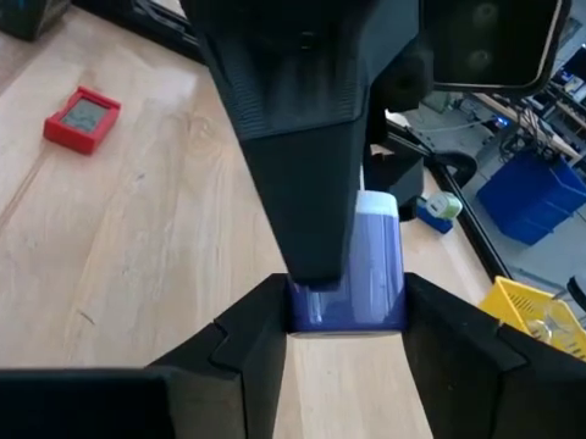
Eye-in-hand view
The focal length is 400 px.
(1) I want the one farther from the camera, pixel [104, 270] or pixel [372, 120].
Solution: Pixel [104, 270].
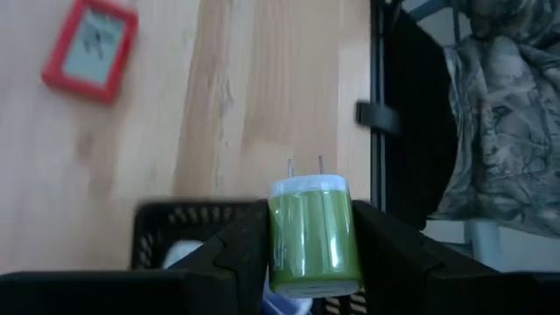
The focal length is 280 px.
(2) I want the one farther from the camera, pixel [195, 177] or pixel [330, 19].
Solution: Pixel [330, 19].
